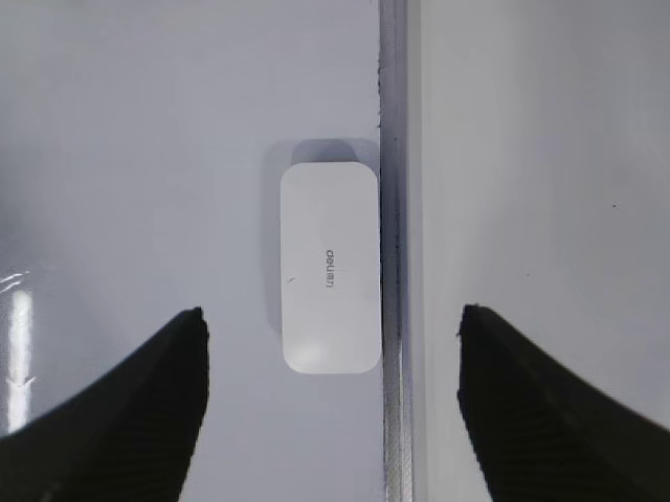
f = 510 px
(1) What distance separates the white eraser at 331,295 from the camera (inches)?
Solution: Estimated at 12 inches.
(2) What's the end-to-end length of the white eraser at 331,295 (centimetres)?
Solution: About 13 centimetres, I think.
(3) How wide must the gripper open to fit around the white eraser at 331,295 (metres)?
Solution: I'd put it at 0.06 metres.
